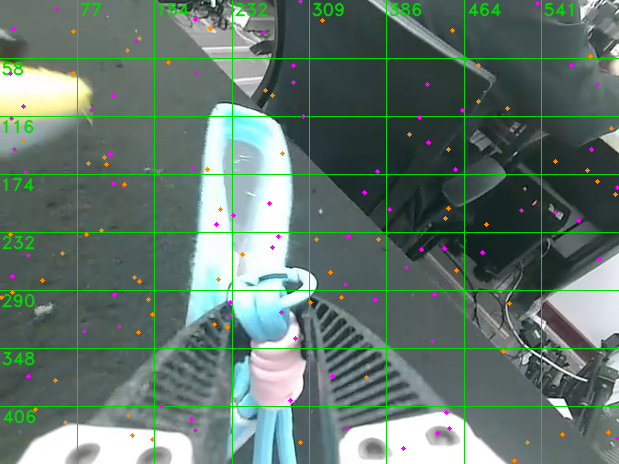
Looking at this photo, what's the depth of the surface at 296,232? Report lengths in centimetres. Around 45.8 centimetres.
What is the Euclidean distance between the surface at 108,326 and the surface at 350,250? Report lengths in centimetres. Around 24.8 centimetres.
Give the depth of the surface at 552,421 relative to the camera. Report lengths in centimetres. Around 44.0 centimetres.
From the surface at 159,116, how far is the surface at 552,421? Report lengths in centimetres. Around 52.1 centimetres.
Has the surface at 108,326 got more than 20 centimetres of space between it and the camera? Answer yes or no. Yes.
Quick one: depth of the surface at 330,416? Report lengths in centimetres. Around 8.5 centimetres.
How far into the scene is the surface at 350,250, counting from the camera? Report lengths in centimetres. Around 47.2 centimetres.
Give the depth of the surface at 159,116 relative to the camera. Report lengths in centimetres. Around 48.8 centimetres.
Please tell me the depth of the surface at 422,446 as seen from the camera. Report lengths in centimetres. Around 7.5 centimetres.
